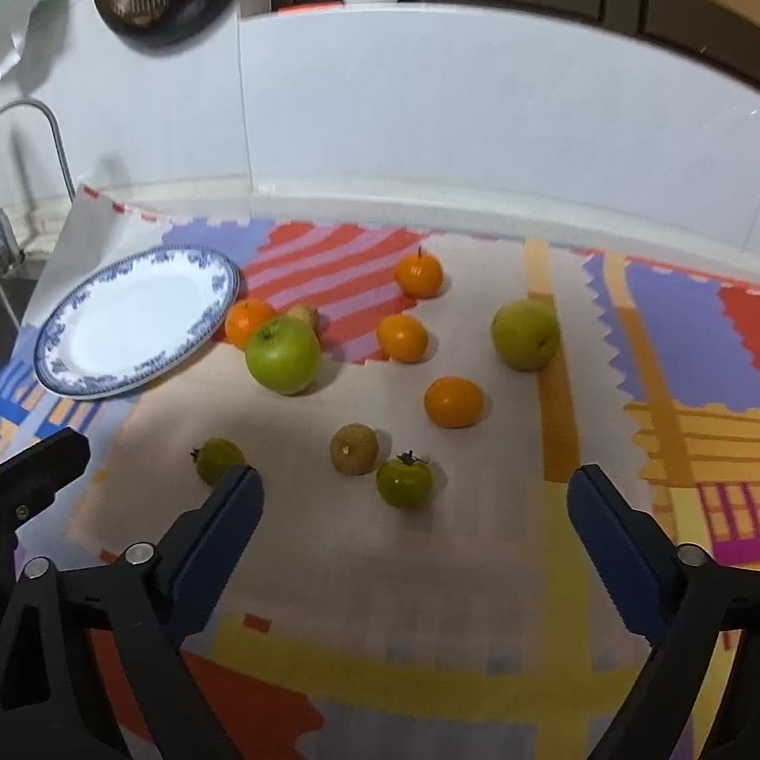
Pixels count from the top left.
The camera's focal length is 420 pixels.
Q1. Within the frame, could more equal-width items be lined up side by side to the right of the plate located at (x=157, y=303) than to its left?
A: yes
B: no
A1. A

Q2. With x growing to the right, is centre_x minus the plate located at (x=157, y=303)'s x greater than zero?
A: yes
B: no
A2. A

